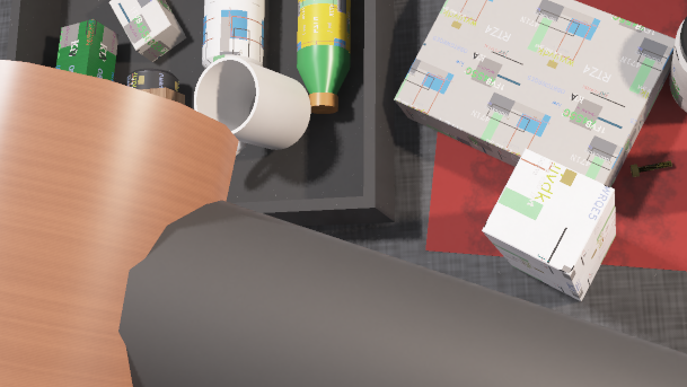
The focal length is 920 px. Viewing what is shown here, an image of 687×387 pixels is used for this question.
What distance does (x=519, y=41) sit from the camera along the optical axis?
824 mm

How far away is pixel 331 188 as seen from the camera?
91.2cm

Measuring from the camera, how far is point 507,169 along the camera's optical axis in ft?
2.847

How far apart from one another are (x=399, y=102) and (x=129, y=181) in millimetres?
637

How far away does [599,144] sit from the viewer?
0.785 meters

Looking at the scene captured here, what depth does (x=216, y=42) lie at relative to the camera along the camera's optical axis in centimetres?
91.2

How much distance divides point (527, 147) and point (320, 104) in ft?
0.678

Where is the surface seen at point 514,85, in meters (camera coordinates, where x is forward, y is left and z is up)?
(0.817, -0.153, 0.096)

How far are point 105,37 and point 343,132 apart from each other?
0.915 ft

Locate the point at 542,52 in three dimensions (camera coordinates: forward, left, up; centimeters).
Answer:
(81.6, -17.7, 12.5)

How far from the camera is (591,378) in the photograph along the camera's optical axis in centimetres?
22.7

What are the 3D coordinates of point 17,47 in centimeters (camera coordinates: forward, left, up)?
(96.9, 34.3, 15.3)

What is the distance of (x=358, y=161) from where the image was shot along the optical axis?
2.984 feet

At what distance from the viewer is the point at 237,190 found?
94.1cm

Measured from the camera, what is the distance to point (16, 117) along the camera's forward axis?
21.6 centimetres
